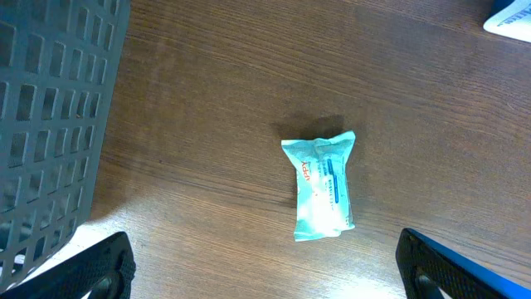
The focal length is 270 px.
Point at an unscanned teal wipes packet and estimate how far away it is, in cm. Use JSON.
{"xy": [318, 156], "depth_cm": 31.0}
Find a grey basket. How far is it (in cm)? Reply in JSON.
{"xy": [61, 34], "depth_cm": 22.1}
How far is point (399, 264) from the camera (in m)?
0.10
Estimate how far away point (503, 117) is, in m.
0.33
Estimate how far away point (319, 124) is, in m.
0.34
